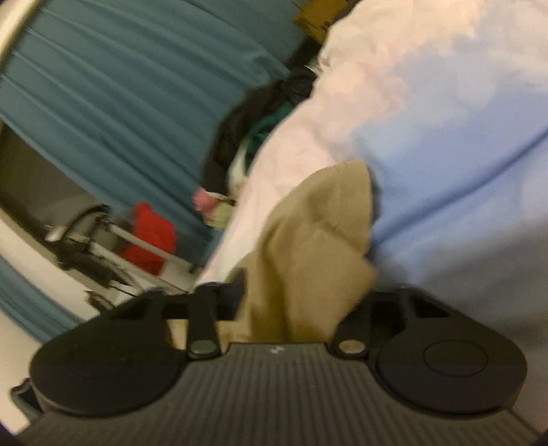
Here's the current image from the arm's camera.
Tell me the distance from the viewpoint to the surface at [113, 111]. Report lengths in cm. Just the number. 107.3
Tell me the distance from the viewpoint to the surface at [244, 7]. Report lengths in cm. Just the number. 108.6
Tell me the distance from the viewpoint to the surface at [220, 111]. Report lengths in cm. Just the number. 122.7
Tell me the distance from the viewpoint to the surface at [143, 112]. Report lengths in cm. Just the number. 112.0
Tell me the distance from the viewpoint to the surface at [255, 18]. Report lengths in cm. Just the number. 112.3
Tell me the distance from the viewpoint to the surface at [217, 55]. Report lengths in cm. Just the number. 112.6
